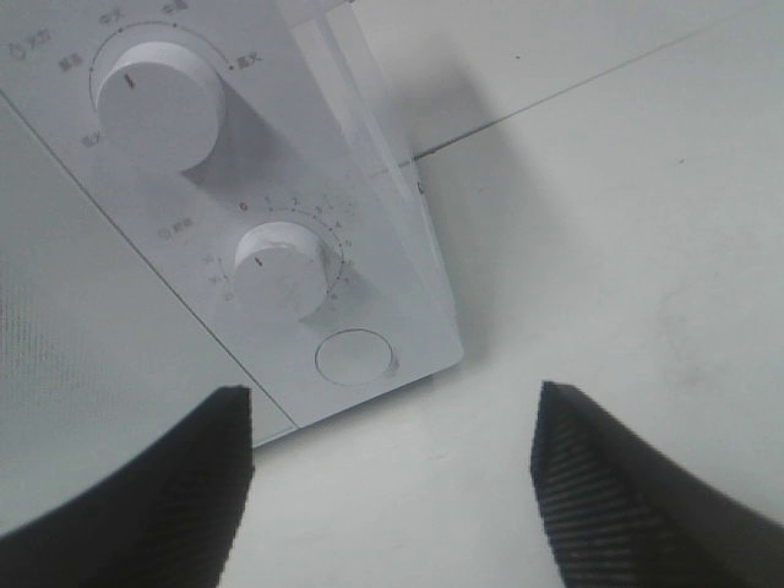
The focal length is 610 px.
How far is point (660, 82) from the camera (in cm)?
43.3
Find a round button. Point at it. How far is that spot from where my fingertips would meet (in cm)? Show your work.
Where the fingertips would meet: at (393, 429), depth ≈ 12.0 cm
Round button: at (358, 358), depth ≈ 28.3 cm
Forward = object depth - fingertip depth = 28.3 - 12.0 = 16.3 cm
Right of the fingertips ≈ -1.6 cm
Down from the fingertips ≈ 1.0 cm
Distance = √(forward² + right² + down²) = √(16.3² + (-1.6)² + 1.0²) = 16.4 cm
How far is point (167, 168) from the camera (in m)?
0.203
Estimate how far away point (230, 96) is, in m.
0.207
